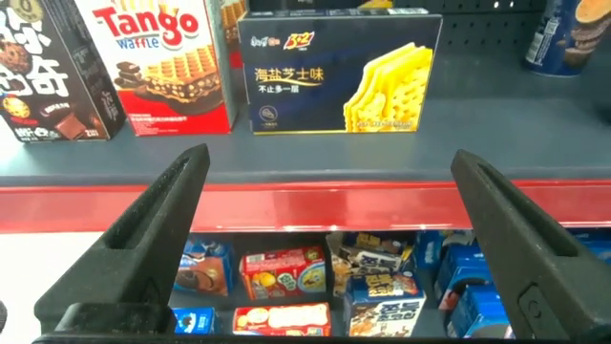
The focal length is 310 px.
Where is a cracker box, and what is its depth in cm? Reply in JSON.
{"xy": [340, 71], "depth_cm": 26.5}
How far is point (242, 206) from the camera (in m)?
0.242
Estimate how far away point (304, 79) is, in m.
0.267
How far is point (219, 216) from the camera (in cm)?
24.4
